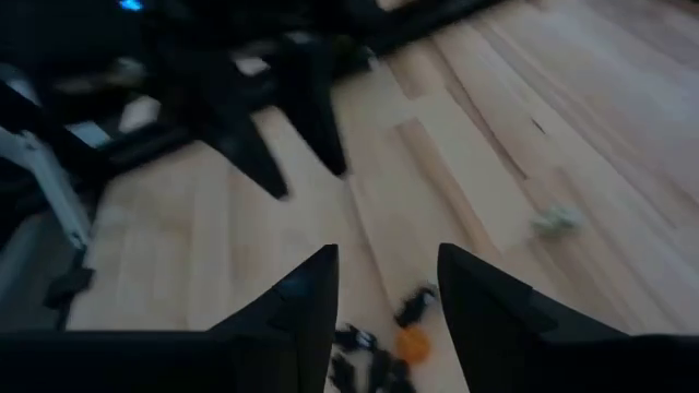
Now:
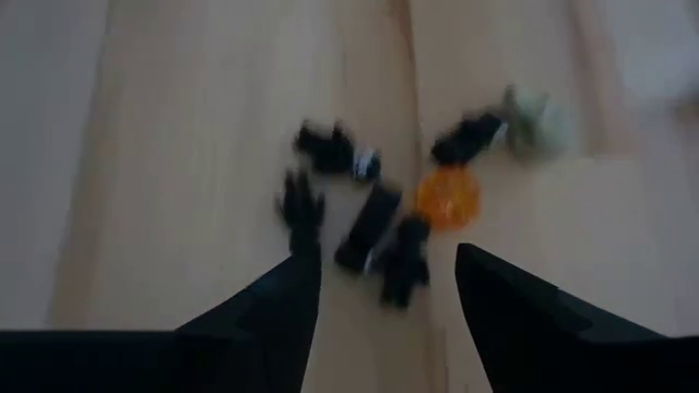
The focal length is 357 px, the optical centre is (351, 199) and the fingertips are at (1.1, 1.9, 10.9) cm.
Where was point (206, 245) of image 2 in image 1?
out of view
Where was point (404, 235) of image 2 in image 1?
[396, 372]
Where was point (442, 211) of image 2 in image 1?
[412, 352]
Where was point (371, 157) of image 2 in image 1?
[366, 336]
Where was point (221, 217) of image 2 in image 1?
out of view
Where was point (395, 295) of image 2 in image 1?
out of view
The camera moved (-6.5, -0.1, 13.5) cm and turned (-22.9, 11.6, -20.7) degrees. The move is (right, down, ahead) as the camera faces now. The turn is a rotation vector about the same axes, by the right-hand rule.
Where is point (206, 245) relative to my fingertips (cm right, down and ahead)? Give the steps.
Match in image 1: out of view, so can't triangulate
Depth by eye ≈ 13.5 cm
Right of the camera = (x − centre x) × depth ÷ focal length = (206 − 351) × 13.5 ÷ 357 = -5.5 cm
Down from the camera = (y − centre y) × depth ÷ focal length = (245 − 199) × 13.5 ÷ 357 = 1.7 cm
From the fingertips = (right, down, depth) − fingertips = (-5.5, 1.7, 13.5) − (1.1, 1.9, 10.9) = (-6.6, -0.2, 2.6) cm
Would the fingertips close on that exact spot? no
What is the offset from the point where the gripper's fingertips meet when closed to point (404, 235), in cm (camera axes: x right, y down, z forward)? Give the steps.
Match in image 1: (396, 372)
Lens distortion: small
Without the rotation = (396, 372) rotated by (22.9, -11.6, 20.7) degrees = (289, 212)
Shift in x = 289 − 404 = -115 px
Pixels from centre = 289 − 351 = -62 px
Depth = (focal length × move right − pixels from centre × move ahead) ÷ shift = (357 × (-6.5) − (-62) × 13.5) ÷ (-115) = (-2320.5 − (-837)) ÷ (-115) = -1483.5 ÷ (-115) = 12.9 cm
Right of the camera = (x − centre x) × depth ÷ focal length = (404 − 351) × 12.9 ÷ 357 = 1.9 cm
Down from the camera = (y − centre y) × depth ÷ focal length = (235 − 199) × 12.9 ÷ 357 = 1.3 cm
From the fingertips = (right, down, depth) − fingertips = (1.9, 1.3, 12.9) − (1.1, 1.9, 10.9) = (0.8, -0.6, 2.0) cm
Would the fingertips close on that exact spot? no
